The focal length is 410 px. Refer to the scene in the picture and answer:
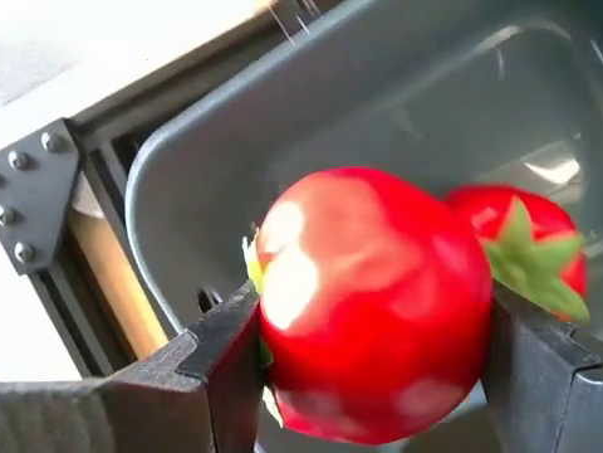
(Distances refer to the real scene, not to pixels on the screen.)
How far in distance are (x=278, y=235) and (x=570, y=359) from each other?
57 millimetres

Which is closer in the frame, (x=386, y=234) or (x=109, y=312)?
(x=386, y=234)

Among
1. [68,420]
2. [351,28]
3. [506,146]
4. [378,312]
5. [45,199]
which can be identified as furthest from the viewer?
[45,199]

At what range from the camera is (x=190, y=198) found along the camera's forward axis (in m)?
0.161

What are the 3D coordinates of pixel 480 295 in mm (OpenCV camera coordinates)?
(36, 14, 78)

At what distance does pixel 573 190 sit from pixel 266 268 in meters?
0.168

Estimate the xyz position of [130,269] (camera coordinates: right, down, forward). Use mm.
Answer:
(-91, 23, 224)

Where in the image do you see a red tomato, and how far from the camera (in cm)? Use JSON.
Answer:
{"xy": [373, 302], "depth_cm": 7.2}

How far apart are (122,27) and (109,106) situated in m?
0.042

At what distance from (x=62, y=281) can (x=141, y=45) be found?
0.127 m

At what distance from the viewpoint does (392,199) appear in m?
0.081

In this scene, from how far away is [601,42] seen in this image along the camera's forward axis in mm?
169

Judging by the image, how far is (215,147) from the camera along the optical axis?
0.154 meters

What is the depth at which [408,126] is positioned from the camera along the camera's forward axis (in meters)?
0.192

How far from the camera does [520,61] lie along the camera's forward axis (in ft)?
0.587

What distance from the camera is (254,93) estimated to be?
137mm

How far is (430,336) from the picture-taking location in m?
0.073

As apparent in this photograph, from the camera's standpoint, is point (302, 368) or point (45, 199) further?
point (45, 199)
